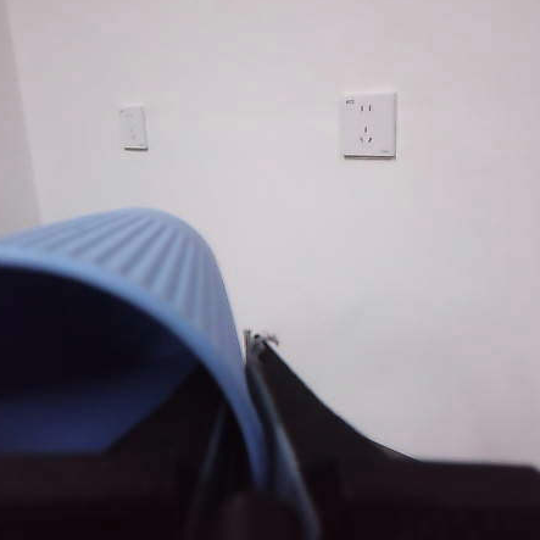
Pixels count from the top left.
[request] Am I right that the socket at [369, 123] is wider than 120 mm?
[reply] no
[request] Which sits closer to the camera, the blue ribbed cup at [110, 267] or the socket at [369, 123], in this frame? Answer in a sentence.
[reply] Looking at the blue ribbed cup at [110, 267] and the socket at [369, 123], what sits nearer the lens is the blue ribbed cup.
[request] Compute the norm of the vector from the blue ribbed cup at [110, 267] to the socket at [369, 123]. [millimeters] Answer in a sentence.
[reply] The distance from the blue ribbed cup at [110, 267] to the socket at [369, 123] is 699 mm.
